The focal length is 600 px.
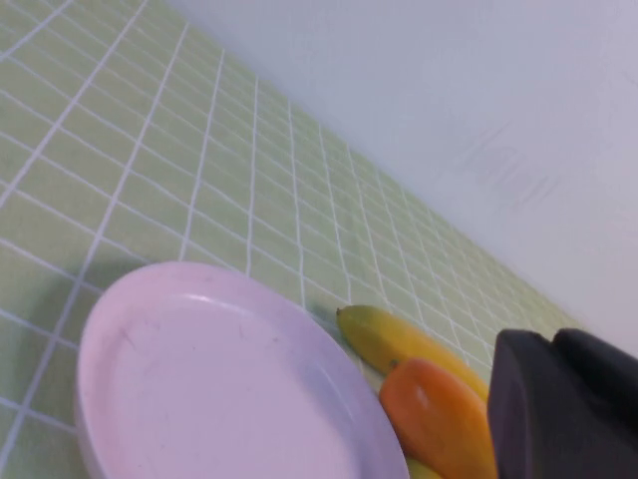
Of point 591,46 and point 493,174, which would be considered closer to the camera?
point 591,46

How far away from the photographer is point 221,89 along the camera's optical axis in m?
0.610

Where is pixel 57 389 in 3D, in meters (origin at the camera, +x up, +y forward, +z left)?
(-0.057, 0.244, 0.104)

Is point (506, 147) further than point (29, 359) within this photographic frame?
Yes

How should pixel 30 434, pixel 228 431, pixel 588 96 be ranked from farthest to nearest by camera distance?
1. pixel 588 96
2. pixel 228 431
3. pixel 30 434

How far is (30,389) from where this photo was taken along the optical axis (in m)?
0.236

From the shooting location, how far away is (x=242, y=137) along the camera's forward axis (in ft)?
1.836

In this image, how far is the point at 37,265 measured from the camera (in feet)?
0.931

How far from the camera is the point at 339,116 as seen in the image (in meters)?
0.758

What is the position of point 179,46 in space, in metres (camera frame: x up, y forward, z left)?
(0.205, 0.616, 0.137)

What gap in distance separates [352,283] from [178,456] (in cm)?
26.1

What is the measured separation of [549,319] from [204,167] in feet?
1.910

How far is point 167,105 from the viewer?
0.501 metres

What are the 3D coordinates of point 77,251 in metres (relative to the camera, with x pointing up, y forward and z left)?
(-0.002, 0.308, 0.121)

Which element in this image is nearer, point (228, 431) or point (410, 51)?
point (228, 431)

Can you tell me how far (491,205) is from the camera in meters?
0.836

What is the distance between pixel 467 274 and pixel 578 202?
0.232 m

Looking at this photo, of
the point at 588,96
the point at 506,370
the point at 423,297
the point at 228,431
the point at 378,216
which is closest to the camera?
the point at 506,370

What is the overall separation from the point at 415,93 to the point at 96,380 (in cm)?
58.9

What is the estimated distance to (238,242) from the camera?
42.0 cm

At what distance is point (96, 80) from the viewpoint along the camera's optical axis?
0.449 meters

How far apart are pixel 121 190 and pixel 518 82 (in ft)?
1.789

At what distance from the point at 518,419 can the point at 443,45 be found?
0.678 m
